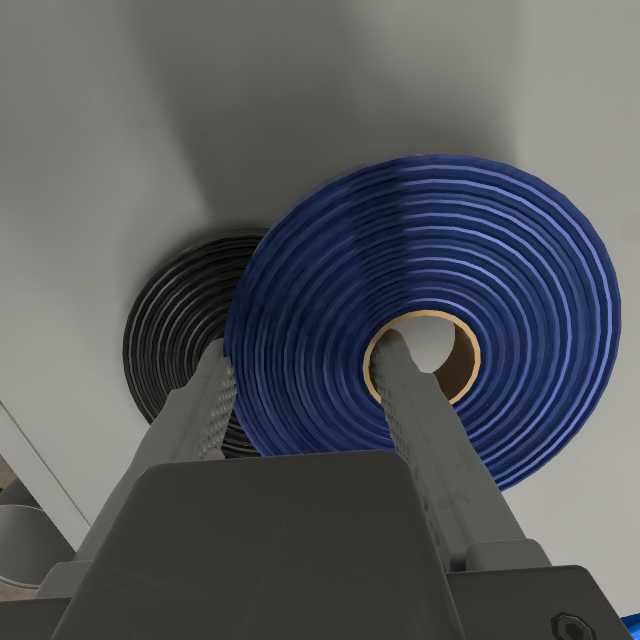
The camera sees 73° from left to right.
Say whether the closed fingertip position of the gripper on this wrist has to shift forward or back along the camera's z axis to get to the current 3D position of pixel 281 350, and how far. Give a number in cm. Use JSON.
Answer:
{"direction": "back", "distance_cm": 1.8}

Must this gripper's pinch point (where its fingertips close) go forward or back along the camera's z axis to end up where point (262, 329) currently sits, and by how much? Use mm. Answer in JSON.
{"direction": "back", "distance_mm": 22}

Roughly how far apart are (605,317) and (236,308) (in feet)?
0.414

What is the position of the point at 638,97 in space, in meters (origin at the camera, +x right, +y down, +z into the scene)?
(0.149, -0.104, 0.201)

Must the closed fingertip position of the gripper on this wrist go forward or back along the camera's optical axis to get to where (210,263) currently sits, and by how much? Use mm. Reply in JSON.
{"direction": "forward", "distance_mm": 35}

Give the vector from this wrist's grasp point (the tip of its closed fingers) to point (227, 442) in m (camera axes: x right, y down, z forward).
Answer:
(-0.046, 0.056, 0.072)

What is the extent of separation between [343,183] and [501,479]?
13.2cm

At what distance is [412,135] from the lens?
20.4 centimetres

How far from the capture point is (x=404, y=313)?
0.145 metres

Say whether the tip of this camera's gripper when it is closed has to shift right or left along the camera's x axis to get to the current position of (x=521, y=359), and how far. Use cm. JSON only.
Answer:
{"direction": "right", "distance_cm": 7.8}

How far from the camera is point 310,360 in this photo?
0.151 meters

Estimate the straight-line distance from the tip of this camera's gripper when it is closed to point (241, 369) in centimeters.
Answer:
2.8

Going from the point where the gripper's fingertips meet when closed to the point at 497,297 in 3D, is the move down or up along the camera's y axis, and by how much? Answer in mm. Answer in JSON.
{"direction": "up", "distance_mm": 20}

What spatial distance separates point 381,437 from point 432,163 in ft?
0.325

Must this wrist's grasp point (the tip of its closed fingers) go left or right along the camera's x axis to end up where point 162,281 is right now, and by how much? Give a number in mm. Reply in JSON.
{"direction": "left", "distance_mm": 70}

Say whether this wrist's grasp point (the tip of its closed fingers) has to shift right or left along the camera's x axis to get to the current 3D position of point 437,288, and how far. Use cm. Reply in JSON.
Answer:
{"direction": "right", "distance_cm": 4.5}

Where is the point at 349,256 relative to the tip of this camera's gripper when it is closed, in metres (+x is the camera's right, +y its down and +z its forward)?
(0.015, -0.033, -0.031)

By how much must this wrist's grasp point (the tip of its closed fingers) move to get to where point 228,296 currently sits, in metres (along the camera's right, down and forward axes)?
(-0.039, -0.024, 0.041)

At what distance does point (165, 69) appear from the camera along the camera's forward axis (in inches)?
7.55

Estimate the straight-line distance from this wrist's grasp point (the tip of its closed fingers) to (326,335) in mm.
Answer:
23
